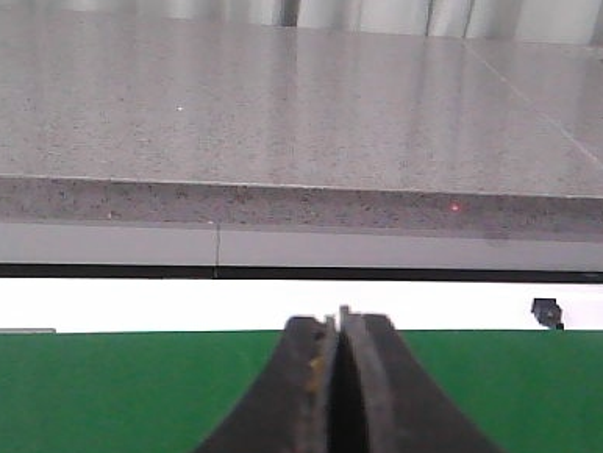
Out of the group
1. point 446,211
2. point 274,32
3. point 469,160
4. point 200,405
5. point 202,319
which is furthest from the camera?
point 274,32

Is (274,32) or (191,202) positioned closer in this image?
(191,202)

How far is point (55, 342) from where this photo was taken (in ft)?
1.604

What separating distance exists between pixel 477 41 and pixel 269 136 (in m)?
0.614

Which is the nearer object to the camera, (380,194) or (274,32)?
(380,194)

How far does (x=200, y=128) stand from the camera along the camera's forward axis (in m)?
0.768

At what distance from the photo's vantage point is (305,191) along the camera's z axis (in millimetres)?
662

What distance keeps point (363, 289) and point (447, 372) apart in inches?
8.39

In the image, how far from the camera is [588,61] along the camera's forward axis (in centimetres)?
116.9

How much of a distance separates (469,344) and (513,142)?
0.349m

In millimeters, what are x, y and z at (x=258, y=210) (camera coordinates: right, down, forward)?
(-37, -14, 668)

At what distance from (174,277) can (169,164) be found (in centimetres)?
10.5

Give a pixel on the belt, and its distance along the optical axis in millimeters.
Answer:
(71, 419), 431 millimeters

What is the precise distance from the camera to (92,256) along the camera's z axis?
0.687 m

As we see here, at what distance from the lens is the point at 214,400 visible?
45.0 centimetres

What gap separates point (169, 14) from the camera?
47.45 inches

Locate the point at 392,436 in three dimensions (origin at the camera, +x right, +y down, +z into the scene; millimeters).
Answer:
(10, 22, 83)

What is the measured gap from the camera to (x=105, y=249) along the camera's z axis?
68.4cm
